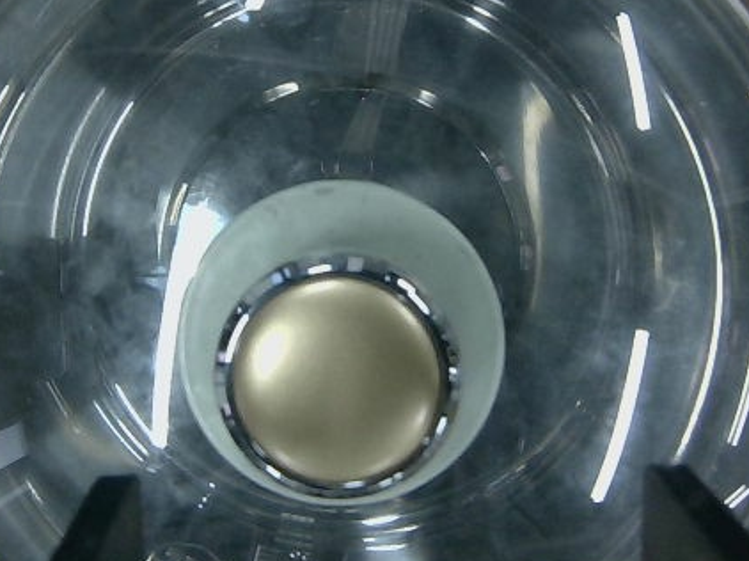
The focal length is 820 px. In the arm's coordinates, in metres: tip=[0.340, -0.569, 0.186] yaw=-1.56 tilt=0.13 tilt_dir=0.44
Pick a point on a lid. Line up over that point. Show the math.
Lid: at (352, 192)
Spot straight below the gripper: (385, 487)
Gap right in the image ≈ -0.006 m
Gap up in the image ≈ 0.058 m
Image right, in the arm's axes = (cos(yaw), sin(yaw)) = (cos(-1.56), sin(-1.56)) = (0.011, -1.000)
Image up, in the arm's axes = (-sin(yaw), cos(yaw)) = (1.000, 0.011)
Move = gap right × image right + gap up × image up = -0.006 × (0.011, -1.000) + 0.058 × (1.000, 0.011) = (0.058, 0.007) m
Goal = tip + move = (0.340, -0.569) + (0.058, 0.007) = (0.398, -0.562) m
Length of the move = √(0.058² + 0.007²) = 0.058 m
Already lined up (within 0.02 m)? 0.058 ≥ 0.02, so no
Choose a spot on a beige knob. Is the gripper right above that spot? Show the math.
Beige knob: at (338, 375)
Spot straight below the gripper: (385, 487)
Gap right in the image ≈ -0.009 m
Gap up in the image ≈ 0.025 m
Image right, in the arm's axes = (cos(yaw), sin(yaw)) = (cos(-1.56), sin(-1.56)) = (0.011, -1.000)
Image up, in the arm's axes = (-sin(yaw), cos(yaw)) = (1.000, 0.011)
Move = gap right × image right + gap up × image up = -0.009 × (0.011, -1.000) + 0.025 × (1.000, 0.011) = (0.025, 0.009) m
Goal = tip + move = (0.340, -0.569) + (0.025, 0.009) = (0.365, -0.560) m
Length of the move = √(0.025² + 0.009²) = 0.027 m
Lined up (within 0.02 m)? 0.027 ≥ 0.02, so no
